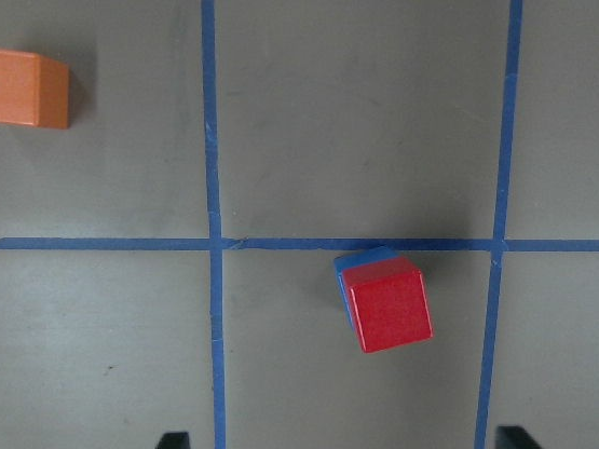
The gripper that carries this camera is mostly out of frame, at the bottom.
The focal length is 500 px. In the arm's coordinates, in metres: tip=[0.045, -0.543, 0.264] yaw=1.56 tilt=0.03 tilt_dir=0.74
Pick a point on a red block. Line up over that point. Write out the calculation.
Red block: pixel (388, 299)
Spot straight below the gripper: (309, 284)
Offset right in the image ~ 0.048 m
Offset up in the image ~ 0.007 m, ignoring height (the point only appears below the landing spot because of the viewpoint)
Image right, in the arm's axes = (cos(yaw), sin(yaw)) = (cos(1.56), sin(1.56)) = (0.011, 1.000)
Image up, in the arm's axes = (-sin(yaw), cos(yaw)) = (-1.000, 0.011)
Move = offset right * image right + offset up * image up = 0.048 * (0.011, 1.000) + 0.007 * (-1.000, 0.011) = (-0.006, 0.048) m
Target = tip + move = (0.045, -0.543) + (-0.006, 0.048) = (0.039, -0.495) m
Length of the move = sqrt((-0.006)**2 + 0.048**2) = 0.048 m
Already lined up (within 0.02 m)? 0.048 >= 0.02, so no
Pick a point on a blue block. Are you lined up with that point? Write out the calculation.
Blue block: pixel (378, 254)
Spot straight below the gripper: (309, 284)
Offset right in the image ~ 0.054 m
Offset up in the image ~ 0.028 m
Image right, in the arm's axes = (cos(yaw), sin(yaw)) = (cos(1.56), sin(1.56)) = (0.011, 1.000)
Image up, in the arm's axes = (-sin(yaw), cos(yaw)) = (-1.000, 0.011)
Move = offset right * image right + offset up * image up = 0.054 * (0.011, 1.000) + 0.028 * (-1.000, 0.011) = (-0.027, 0.054) m
Target = tip + move = (0.045, -0.543) + (-0.027, 0.054) = (0.018, -0.489) m
Length of the move = sqrt((-0.027)**2 + 0.054**2) = 0.060 m
Lined up (within 0.02 m)? 0.060 >= 0.02, so no
